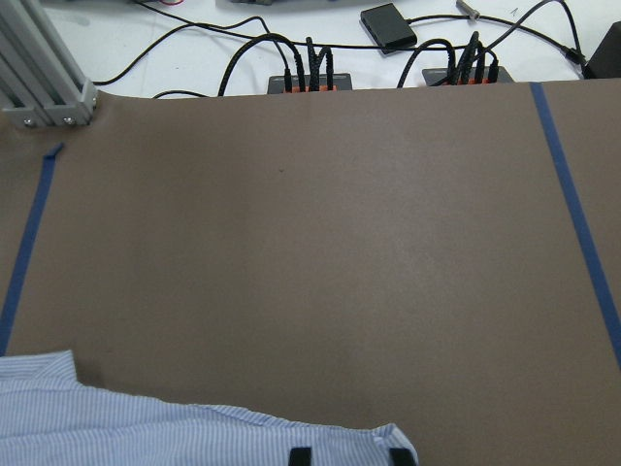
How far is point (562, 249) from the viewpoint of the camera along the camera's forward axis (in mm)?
313

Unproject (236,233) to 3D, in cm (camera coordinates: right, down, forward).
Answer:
(-5.5, 0.1, 32.7)

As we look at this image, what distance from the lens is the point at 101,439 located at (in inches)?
10.37

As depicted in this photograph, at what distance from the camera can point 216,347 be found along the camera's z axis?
11.38 inches

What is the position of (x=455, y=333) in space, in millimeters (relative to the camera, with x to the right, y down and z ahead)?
(93, 66, 289)

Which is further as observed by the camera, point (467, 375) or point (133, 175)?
point (133, 175)

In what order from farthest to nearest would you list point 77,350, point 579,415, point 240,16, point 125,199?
point 240,16 → point 125,199 → point 77,350 → point 579,415

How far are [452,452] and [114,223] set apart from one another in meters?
0.274

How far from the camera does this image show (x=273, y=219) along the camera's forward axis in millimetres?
331

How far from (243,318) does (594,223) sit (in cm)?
25.8

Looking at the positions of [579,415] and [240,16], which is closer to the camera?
[579,415]

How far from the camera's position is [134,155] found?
0.361m

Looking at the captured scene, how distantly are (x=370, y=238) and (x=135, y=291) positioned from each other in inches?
6.60

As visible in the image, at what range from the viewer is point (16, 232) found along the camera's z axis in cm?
33.2

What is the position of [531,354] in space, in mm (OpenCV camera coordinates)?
(138, 77, 281)

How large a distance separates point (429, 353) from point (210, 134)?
0.239 metres

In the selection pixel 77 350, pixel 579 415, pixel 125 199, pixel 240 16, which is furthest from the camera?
pixel 240 16

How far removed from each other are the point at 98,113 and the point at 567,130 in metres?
0.384

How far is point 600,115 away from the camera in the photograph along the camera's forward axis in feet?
1.203

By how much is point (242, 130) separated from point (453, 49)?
0.246m

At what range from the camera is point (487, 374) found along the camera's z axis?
0.277 metres

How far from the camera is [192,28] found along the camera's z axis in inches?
22.96

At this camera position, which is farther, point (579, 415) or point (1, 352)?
point (1, 352)
